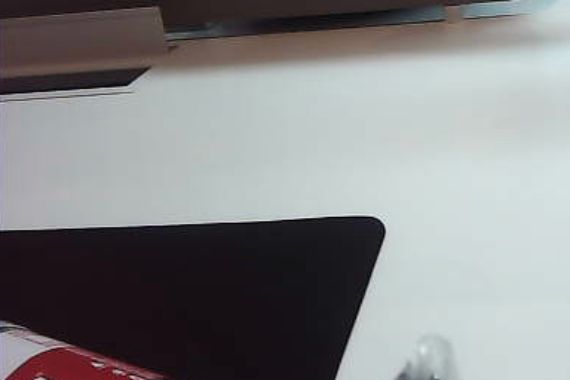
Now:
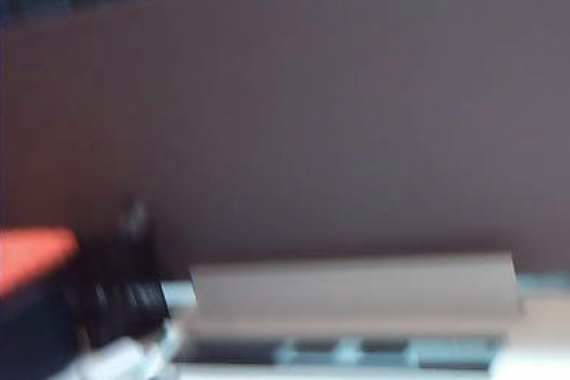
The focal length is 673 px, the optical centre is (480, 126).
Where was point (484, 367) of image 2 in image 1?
[124, 85]
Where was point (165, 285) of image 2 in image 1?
out of view
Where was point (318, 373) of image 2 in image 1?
out of view
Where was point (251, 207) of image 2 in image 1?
out of view
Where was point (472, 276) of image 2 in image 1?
[120, 21]
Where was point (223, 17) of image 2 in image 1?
out of view
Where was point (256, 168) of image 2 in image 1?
out of view
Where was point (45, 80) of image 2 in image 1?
out of view
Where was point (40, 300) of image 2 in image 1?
out of view
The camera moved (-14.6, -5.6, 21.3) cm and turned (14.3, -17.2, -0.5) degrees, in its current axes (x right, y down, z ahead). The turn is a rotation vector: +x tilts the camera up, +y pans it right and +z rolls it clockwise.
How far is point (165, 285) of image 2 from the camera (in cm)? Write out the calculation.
In image 1: out of view, so can't triangulate
Depth ≈ 78.6 cm
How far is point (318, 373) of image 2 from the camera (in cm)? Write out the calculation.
In image 1: out of view, so can't triangulate
Depth ≈ 59.4 cm
